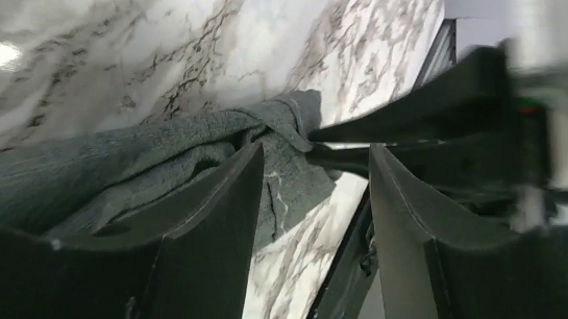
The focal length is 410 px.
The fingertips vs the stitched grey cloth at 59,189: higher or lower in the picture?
higher
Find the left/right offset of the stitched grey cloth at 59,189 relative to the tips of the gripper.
0.078 m to the left
